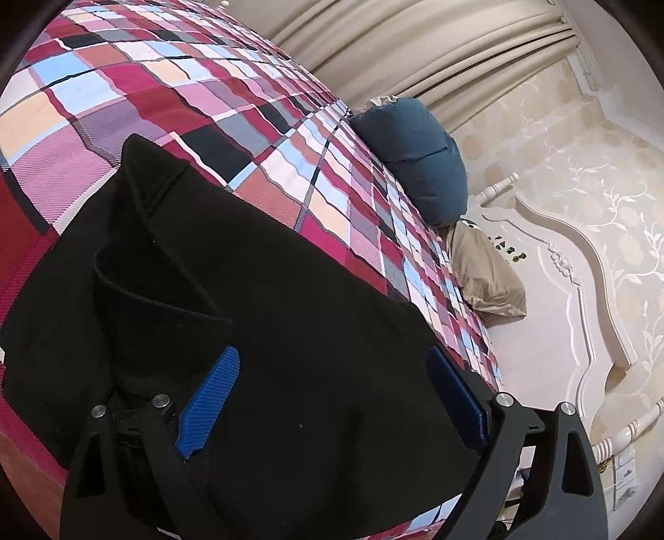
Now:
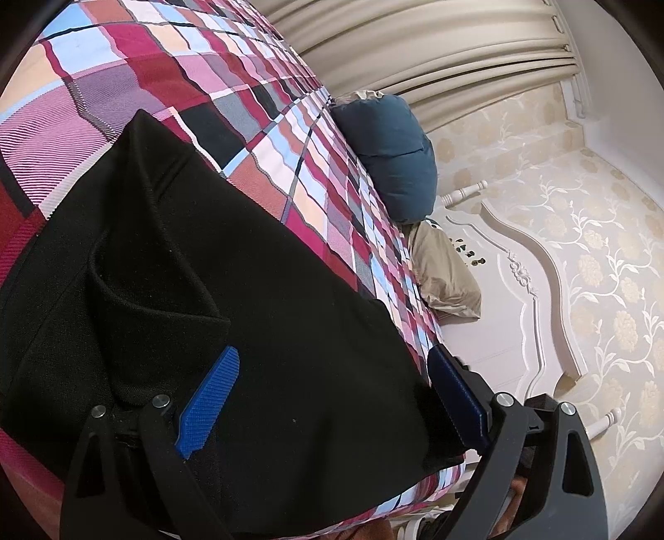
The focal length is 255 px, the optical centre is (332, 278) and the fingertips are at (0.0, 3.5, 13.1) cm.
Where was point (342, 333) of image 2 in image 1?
[362, 337]
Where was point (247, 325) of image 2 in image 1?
[251, 328]
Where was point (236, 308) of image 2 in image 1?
[240, 308]
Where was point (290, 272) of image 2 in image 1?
[299, 275]
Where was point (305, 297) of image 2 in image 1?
[317, 300]
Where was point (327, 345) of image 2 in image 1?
[344, 349]
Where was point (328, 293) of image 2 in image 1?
[346, 295]
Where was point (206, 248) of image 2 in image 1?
[207, 255]
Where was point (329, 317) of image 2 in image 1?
[347, 320]
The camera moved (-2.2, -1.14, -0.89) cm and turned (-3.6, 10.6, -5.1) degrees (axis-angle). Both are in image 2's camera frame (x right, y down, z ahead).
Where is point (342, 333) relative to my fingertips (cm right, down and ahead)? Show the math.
Match in image 1: (362, 337)
Lens distortion: small
Without the rotation = (362, 337) rotated by (3.6, -10.6, 5.1) degrees = (310, 320)
Parallax in x = 310 - 342 = -32 px
Pixels from centre = 310 - 332 = -22 px
Depth = (focal length * move right - pixels from centre * move ahead) / parallax = (255 * (-2.2) - (-22) * (-0.89)) / (-32) = (-561 - 19.58) / (-32) = -580.58 / (-32) = 18.1 cm
Right of the camera = (x - centre x) * depth / focal length = (342 - 332) * 18.1 / 255 = 0.7 cm
Down from the camera = (y - centre y) * depth / focal length = (333 - 278) * 18.1 / 255 = 3.9 cm
Offset = (right, down, depth) - fingertips = (0.7, 3.9, 18.1) - (0.0, 3.5, 13.1) = (0.7, 0.4, 5.0) cm
Between the fingers? no
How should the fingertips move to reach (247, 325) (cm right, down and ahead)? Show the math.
Match in image 1: (251, 328)
Lens distortion: small
Without the rotation = (251, 328) rotated by (3.6, -10.6, 5.1) degrees = (192, 305)
Parallax in x = 192 - 247 = -55 px
Pixels from centre = 192 - 332 = -140 px
Depth = (focal length * move right - pixels from centre * move ahead) / parallax = (255 * (-2.2) - (-140) * (-0.89)) / (-55) = (-561 - 124.6) / (-55) = -685.6 / (-55) = 12.5 cm
Right of the camera ~ -4.4 cm
Down from the camera ~ 2.4 cm
Offset = (right, down, depth) - fingertips = (-4.4, 2.4, 12.5) - (0.0, 3.5, 13.1) = (-4.4, -1.1, -0.6) cm
Between the fingers? maybe
